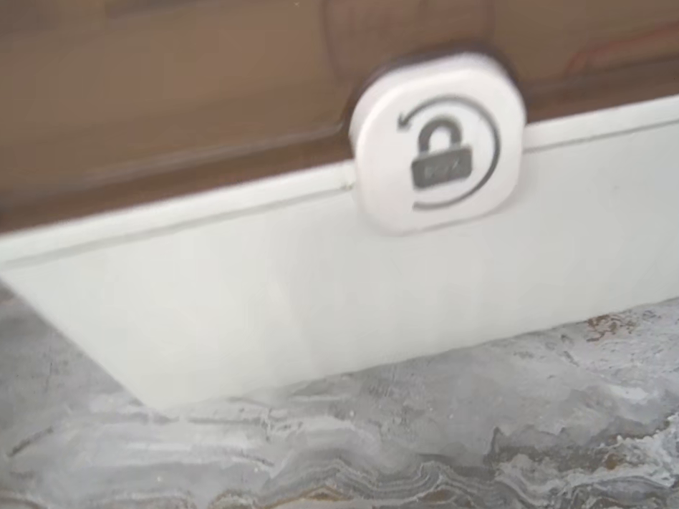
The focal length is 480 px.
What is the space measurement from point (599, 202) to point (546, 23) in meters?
0.08

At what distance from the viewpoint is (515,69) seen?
13.8 centimetres

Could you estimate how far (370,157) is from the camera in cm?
14.0

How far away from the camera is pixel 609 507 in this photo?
0.622 feet

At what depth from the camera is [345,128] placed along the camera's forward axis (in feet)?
0.48

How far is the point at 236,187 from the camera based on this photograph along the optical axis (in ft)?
0.49

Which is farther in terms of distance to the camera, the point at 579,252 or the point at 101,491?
the point at 101,491

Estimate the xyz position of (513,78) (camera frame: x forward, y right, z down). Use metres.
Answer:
(0.140, 0.051, -0.047)

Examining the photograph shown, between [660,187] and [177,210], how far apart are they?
0.569 ft

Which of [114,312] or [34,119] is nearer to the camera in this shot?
[34,119]

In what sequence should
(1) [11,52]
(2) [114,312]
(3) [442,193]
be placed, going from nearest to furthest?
(1) [11,52] → (3) [442,193] → (2) [114,312]

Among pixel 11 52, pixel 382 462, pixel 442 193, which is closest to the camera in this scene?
pixel 11 52

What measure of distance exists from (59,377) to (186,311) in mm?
134

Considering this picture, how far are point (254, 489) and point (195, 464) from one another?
0.106 ft

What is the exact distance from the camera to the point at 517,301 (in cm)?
22.2

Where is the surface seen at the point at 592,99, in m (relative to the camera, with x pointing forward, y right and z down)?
(0.143, 0.077, -0.044)

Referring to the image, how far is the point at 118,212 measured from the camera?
0.15 meters

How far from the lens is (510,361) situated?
24.2cm

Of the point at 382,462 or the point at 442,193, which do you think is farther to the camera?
the point at 382,462

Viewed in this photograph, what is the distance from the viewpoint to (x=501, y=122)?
13.6 cm

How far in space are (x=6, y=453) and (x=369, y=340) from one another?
191mm

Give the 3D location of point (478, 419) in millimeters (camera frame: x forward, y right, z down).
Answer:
(224, 67, 75)

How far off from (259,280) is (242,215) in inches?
1.35
